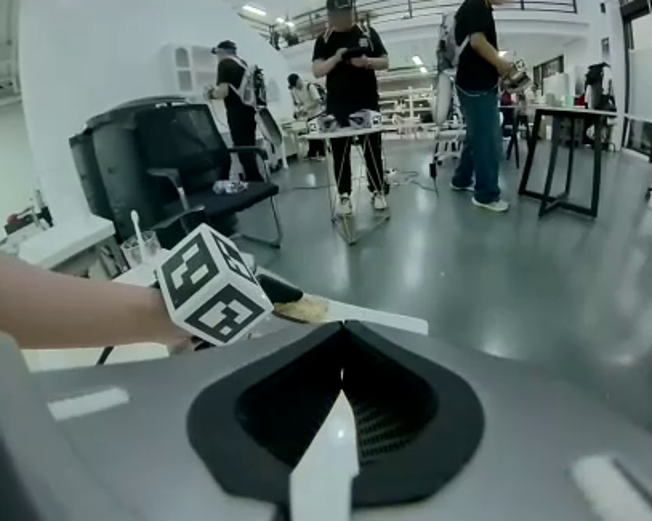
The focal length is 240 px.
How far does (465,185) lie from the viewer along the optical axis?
2004 millimetres

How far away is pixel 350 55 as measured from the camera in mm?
1163

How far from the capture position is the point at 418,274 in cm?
118.0

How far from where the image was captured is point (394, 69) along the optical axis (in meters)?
5.270

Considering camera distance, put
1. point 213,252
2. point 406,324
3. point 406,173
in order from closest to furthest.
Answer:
1. point 213,252
2. point 406,324
3. point 406,173

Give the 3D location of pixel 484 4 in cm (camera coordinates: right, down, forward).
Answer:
(100.4, -154.9, 79.0)

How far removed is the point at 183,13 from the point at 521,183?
14.077 ft

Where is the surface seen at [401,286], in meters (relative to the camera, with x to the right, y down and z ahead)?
(0.356, 0.130, 1.140)

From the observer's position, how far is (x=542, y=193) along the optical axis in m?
1.652

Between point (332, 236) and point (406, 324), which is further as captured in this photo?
point (332, 236)

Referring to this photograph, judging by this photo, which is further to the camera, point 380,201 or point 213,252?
point 380,201

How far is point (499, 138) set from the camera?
1.342 m

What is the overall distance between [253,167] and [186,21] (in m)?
2.186

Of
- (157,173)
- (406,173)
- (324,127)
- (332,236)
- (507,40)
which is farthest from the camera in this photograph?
(507,40)

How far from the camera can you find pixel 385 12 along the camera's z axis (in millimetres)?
3951

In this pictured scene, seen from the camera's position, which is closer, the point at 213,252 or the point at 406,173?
the point at 213,252

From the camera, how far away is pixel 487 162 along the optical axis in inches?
56.92

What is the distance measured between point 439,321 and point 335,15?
6.092 ft

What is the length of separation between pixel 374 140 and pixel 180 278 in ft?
5.978

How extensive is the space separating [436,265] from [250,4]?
29.633ft

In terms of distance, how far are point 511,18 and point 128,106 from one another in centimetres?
696.6

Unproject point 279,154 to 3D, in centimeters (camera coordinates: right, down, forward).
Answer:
(-80.8, -175.0, 377.5)

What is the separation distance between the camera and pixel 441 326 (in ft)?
2.967
